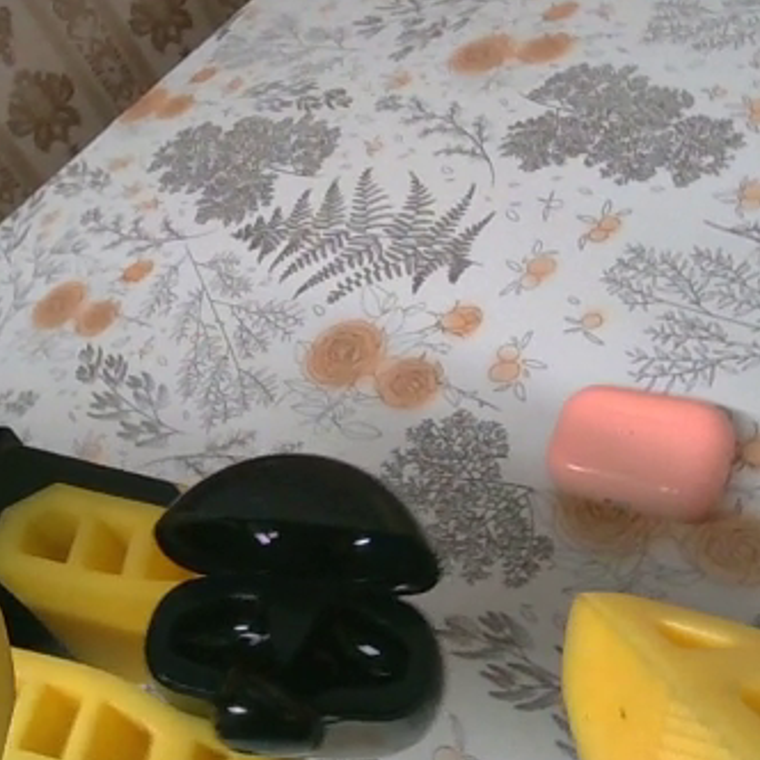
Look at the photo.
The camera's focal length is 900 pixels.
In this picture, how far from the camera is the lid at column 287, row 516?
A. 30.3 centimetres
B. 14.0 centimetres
B
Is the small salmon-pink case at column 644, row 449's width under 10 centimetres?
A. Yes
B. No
A
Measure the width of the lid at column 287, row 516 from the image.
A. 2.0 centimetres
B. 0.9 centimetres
A
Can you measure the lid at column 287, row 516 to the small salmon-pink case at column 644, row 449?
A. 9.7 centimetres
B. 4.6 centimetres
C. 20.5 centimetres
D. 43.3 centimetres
C
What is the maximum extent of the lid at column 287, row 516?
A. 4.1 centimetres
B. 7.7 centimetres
A
